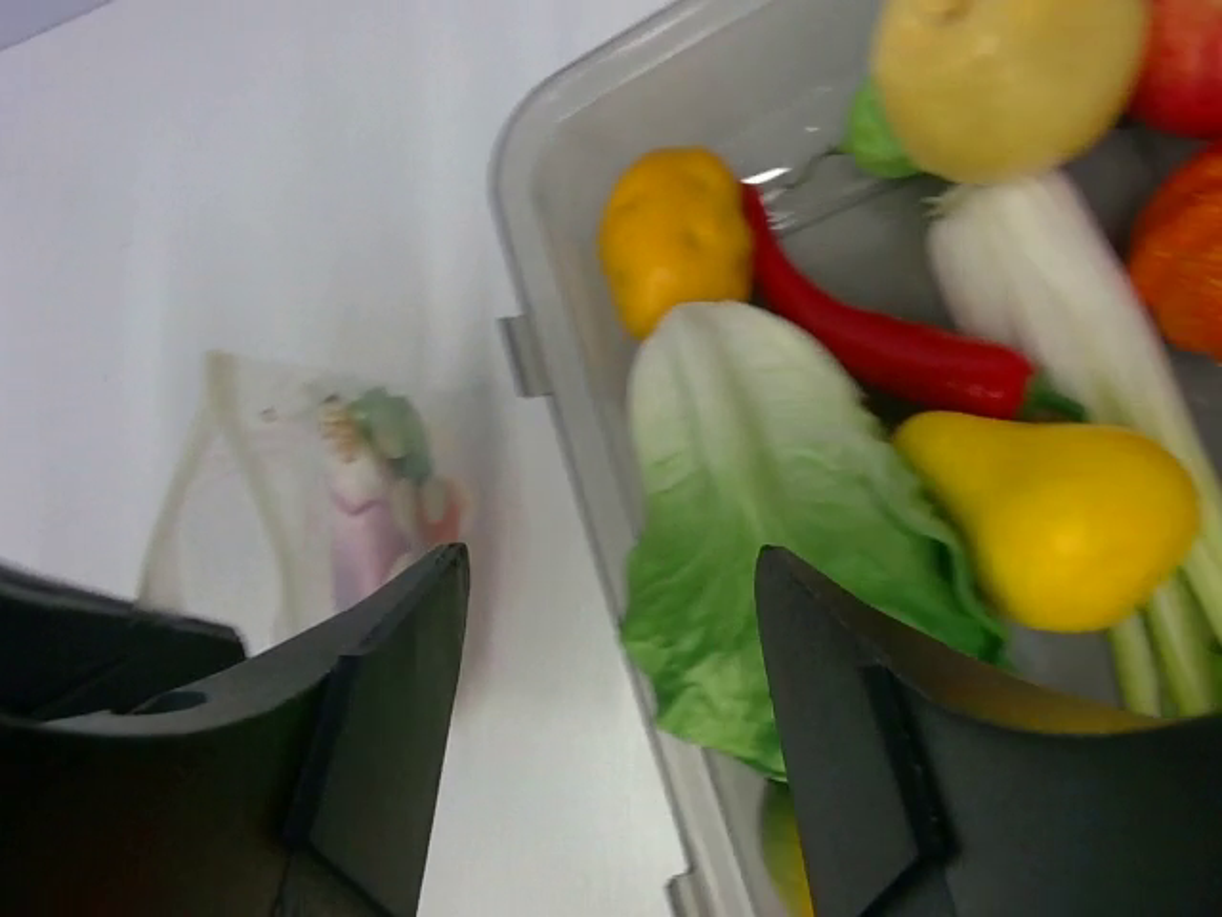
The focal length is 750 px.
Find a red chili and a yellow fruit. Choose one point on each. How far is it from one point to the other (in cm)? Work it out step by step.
Red chili: pixel (913, 362), depth ≈ 27.5 cm
Yellow fruit: pixel (1075, 514), depth ≈ 21.1 cm
Difference across the image ≈ 5.7 cm
Depth difference = 27.5 - 21.1 = 6.4 cm
Distance = √(difference across the image² + depth difference²) = √(5.7² + 6.4²) = 8.6 cm
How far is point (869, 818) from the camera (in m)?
0.08
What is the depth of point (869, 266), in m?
0.33
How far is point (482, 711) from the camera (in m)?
0.39
